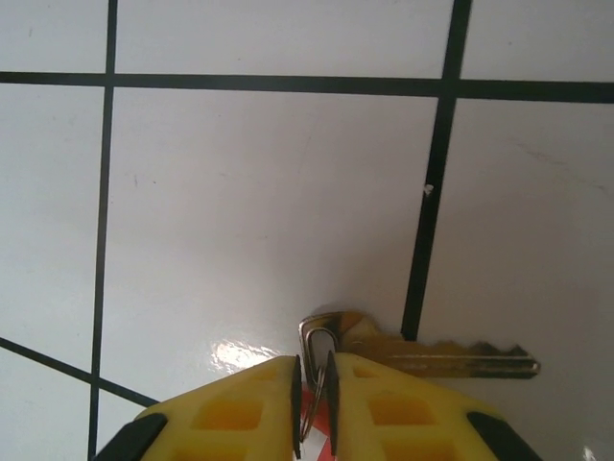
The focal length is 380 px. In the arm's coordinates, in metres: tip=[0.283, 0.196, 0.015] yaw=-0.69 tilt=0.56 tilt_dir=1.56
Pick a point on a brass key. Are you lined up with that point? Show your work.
Brass key: pixel (355, 333)
Spot straight below the gripper: (320, 368)
Error right in the picture ~ 0.009 m
Error up in the picture ~ 0.009 m
Picture right, in the arm's axes = (cos(yaw), sin(yaw)) = (cos(-0.69), sin(-0.69)) = (0.771, -0.637)
Picture up, in the arm's axes = (-sin(yaw), cos(yaw)) = (0.637, 0.771)
Move = error right * picture right + error up * picture up = 0.009 * (0.771, -0.637) + 0.009 * (0.637, 0.771) = (0.013, 0.001) m
New position = tip + move = (0.283, 0.196) + (0.013, 0.001) = (0.296, 0.197) m
Distance to move = sqrt(0.013**2 + 0.001**2) = 0.013 m
Lined up (within 0.02 m)? 0.013 < 0.02, so yes
